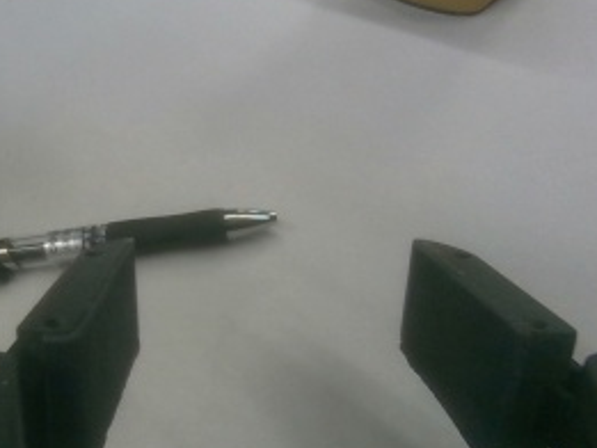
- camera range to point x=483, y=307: 0.078 meters
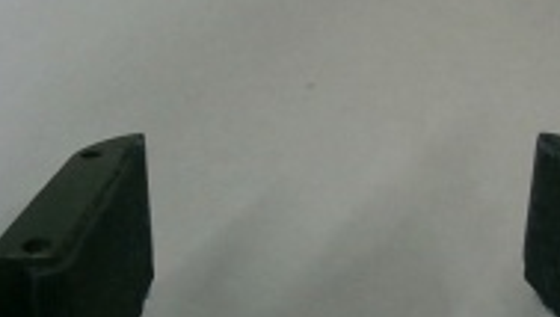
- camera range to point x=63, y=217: 0.074 meters
